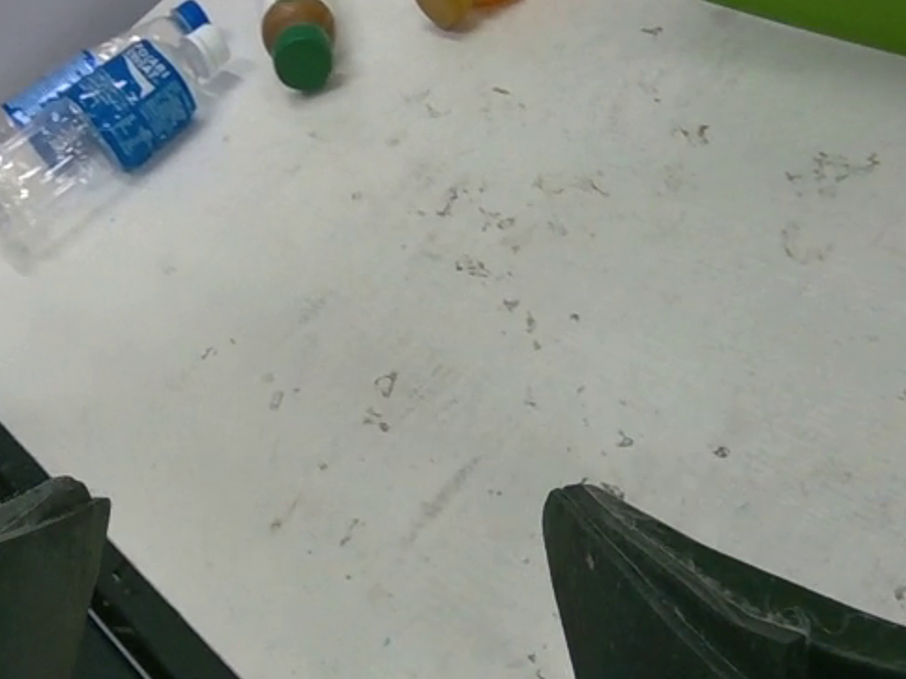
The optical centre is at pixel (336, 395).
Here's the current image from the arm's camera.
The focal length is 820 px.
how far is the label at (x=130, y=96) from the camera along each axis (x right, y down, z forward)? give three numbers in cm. (-14.1, -20.5, 55.4)
